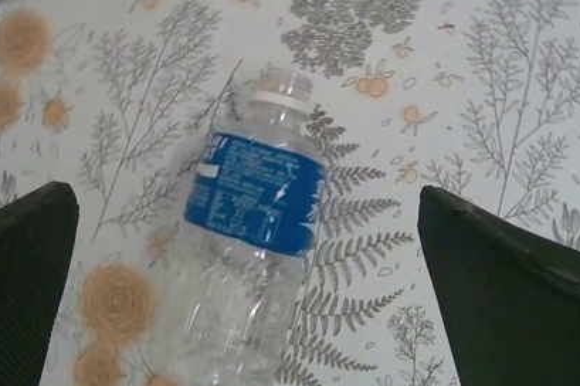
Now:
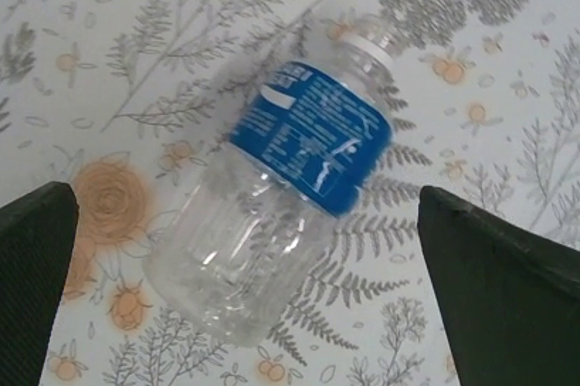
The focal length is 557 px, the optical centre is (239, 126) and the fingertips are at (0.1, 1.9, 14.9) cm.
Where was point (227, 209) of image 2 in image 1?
[199, 280]
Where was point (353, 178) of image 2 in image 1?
[296, 217]
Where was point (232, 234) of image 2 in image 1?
[211, 300]
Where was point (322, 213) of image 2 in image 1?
[279, 257]
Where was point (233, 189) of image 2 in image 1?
[198, 261]
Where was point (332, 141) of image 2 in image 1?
[261, 192]
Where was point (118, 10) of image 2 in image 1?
[74, 134]
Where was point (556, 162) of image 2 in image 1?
[502, 133]
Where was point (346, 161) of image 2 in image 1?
[280, 205]
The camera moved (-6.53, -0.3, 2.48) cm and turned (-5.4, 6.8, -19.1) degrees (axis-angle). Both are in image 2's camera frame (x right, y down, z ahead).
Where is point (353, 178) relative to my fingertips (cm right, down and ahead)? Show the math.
Match in image 1: (296, 217)
Lens distortion: small
Without the rotation = (296, 217) rotated by (5.4, -6.8, 19.1) degrees = (207, 167)
Shift in x = 207 − 353 = -146 px
Pixels from centre = 207 − 239 = -32 px
Depth = (focal length × move right − pixels from centre × move ahead) / shift = (557 × (-6.53) − (-32) × 2.48) / (-146) = (-3637.21 − (-79.36)) / (-146) = -3557.85 / (-146) = 24.4 cm
Right of the camera = (x − centre x) × depth / focal length = (353 − 239) × 24.4 / 557 = 5.0 cm
Down from the camera = (y − centre y) × depth / focal length = (178 − 126) × 24.4 / 557 = 2.3 cm
Offset = (right, down, depth) − fingertips = (5.0, 2.3, 24.4) − (0.1, 1.9, 14.9) = (4.9, 0.4, 9.5) cm
Is that point where the fingertips would close? no
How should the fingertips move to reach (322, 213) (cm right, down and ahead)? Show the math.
Match in image 1: (279, 257)
Lens distortion: small
Without the rotation = (279, 257) rotated by (5.4, -6.8, 19.1) degrees = (178, 199)
Shift in x = 178 − 322 = -144 px
Pixels from centre = 178 − 239 = -61 px
Depth = (focal length × move right − pixels from centre × move ahead) / shift = (557 × (-6.53) − (-61) × 2.48) / (-144) = (-3637.21 − (-151.28)) / (-144) = -3485.93 / (-144) = 24.2 cm
Right of the camera = (x − centre x) × depth / focal length = (322 − 239) × 24.2 / 557 = 3.6 cm
Down from the camera = (y − centre y) × depth / focal length = (213 − 126) × 24.2 / 557 = 3.8 cm
Offset = (right, down, depth) − fingertips = (3.6, 3.8, 24.2) − (0.1, 1.9, 14.9) = (3.5, 1.9, 9.3) cm
Is that point where the fingertips would close? no
